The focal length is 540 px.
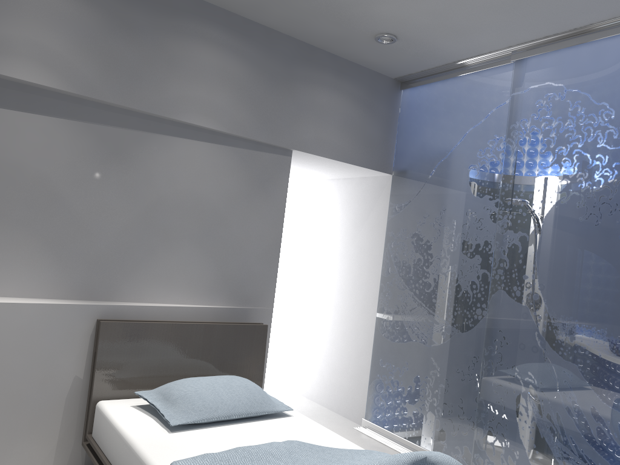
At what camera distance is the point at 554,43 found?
320 centimetres

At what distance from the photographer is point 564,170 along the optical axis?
3059 millimetres

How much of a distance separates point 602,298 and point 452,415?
1.26m

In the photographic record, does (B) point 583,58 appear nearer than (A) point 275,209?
Yes

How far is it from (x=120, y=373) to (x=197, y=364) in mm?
437

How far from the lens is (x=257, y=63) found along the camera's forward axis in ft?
11.4

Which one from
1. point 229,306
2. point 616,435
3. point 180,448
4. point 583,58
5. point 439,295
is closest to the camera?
point 180,448

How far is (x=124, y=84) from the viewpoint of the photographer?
2.99 meters

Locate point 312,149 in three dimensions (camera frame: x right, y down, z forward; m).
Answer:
(0.02, -0.59, 3.79)

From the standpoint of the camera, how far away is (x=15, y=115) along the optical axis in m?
2.75

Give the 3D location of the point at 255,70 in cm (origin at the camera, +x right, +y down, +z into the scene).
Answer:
(-35, -105, 349)

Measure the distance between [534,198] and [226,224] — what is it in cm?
190

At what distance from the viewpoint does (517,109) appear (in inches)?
132

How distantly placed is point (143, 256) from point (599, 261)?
99.6 inches

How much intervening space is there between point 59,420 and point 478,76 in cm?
331

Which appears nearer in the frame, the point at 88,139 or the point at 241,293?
the point at 88,139

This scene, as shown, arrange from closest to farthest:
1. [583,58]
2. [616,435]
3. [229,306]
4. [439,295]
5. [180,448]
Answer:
[180,448], [616,435], [583,58], [229,306], [439,295]

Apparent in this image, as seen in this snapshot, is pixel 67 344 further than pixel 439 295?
No

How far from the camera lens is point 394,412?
393 centimetres

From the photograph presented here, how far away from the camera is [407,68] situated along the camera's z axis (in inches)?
156

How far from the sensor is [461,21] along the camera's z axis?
123 inches

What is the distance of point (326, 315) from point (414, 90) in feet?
6.69

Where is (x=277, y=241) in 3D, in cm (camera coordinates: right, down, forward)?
(-23, 6, 368)
